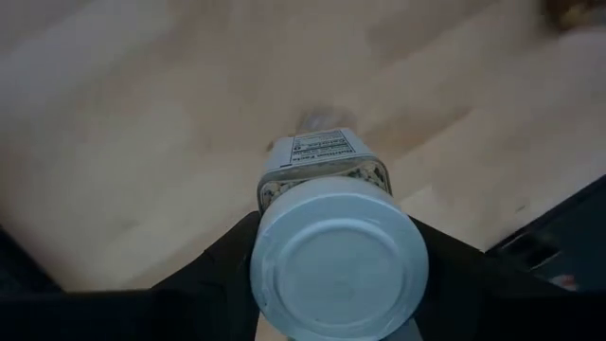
Q: Out of the point at (91, 134) and the point at (356, 258), which is closer in?
A: That's the point at (356, 258).
Q: Out of the point at (191, 93) and the white-capped jar seen at (333, 241), which is closer in?
A: That's the white-capped jar seen at (333, 241).
Q: Out of the point at (380, 195) and the point at (473, 84), which is closer in?
A: That's the point at (380, 195).
Q: Out of the point at (25, 192) and the point at (440, 289), which is closer in?
A: That's the point at (440, 289).
Q: How far off is the white-capped jar seen at (333, 241) from the point at (25, 192)? (Unit: centimetres)
A: Best guess: 32.8 cm.
